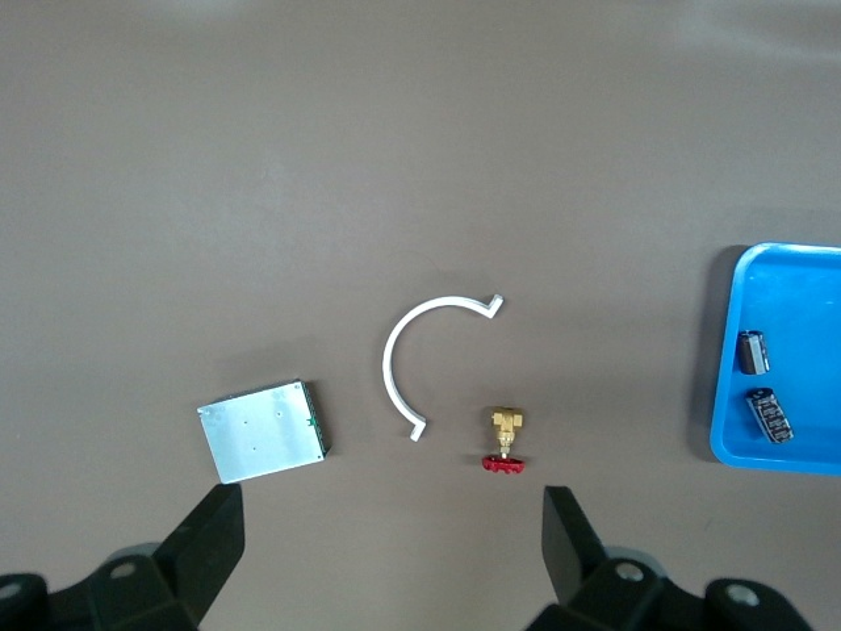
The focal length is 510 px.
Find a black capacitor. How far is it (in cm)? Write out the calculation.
Location: (752, 351)
Edge pixels: (748, 332), (755, 373)
Size in pixels = sqrt((755 - 748)**2 + (373 - 332)**2) = 42 px
Actual size ~ 4.9 cm
Depth = focal length * actual size / size in pixels = 510 * 4.9 / 42 = 59.5 cm
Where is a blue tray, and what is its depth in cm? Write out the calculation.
Location: (786, 285)
Edge pixels: (775, 243), (775, 469)
Size in pixels = 469 - 243 = 226 px
Actual size ~ 26.3 cm
Depth = focal length * actual size / size in pixels = 510 * 26.3 / 226 = 59.3 cm
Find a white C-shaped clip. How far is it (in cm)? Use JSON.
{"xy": [489, 309], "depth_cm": 58.7}
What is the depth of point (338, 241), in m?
0.608
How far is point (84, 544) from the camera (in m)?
0.663
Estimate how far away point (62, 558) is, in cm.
66.6
